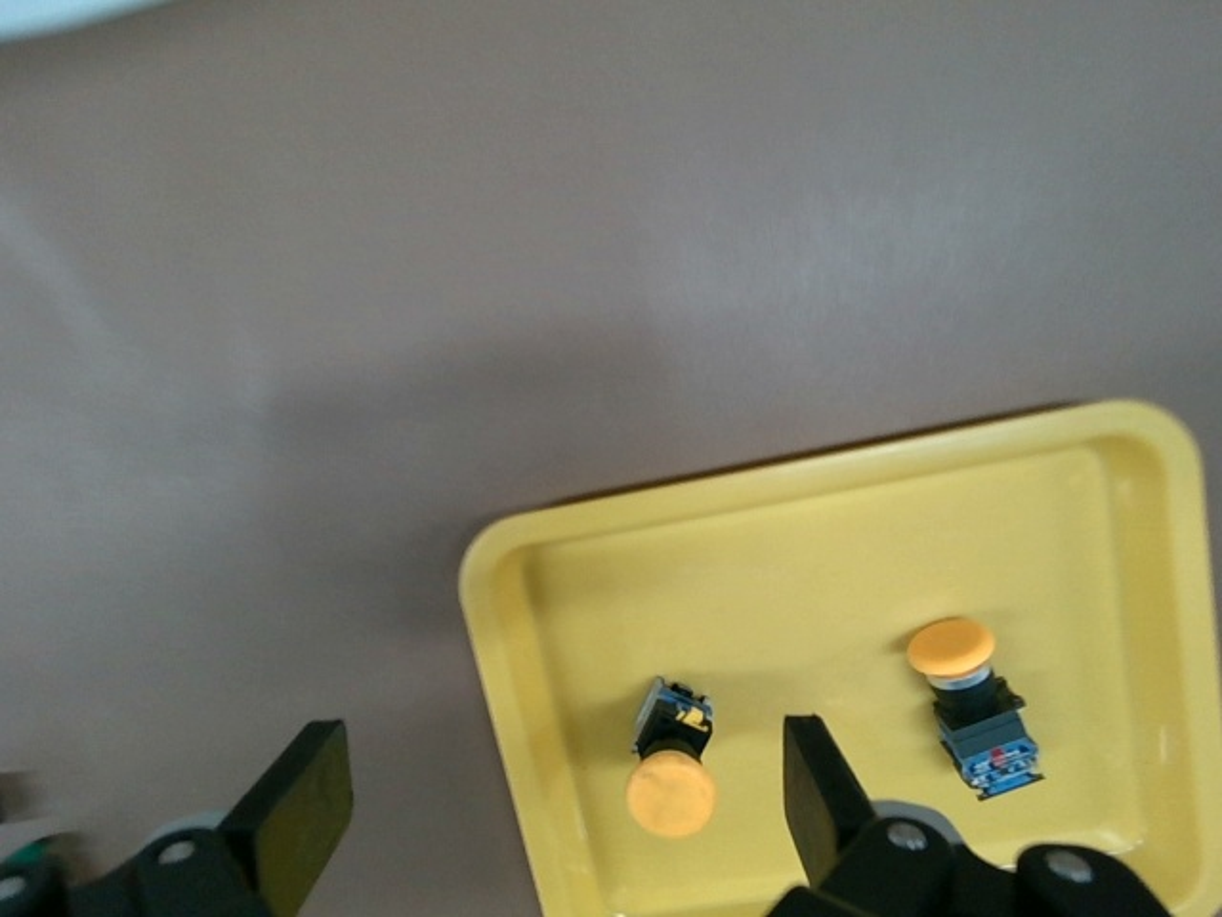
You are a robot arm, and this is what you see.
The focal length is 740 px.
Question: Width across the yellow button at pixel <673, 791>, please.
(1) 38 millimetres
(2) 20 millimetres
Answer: 1

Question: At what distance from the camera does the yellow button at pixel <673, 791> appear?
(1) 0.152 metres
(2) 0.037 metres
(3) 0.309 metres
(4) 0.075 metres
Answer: 3

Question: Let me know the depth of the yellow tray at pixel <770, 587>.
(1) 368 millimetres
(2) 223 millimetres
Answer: 1

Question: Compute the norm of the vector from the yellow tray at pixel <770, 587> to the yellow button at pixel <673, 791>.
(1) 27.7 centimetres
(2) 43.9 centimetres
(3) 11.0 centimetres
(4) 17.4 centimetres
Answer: 3

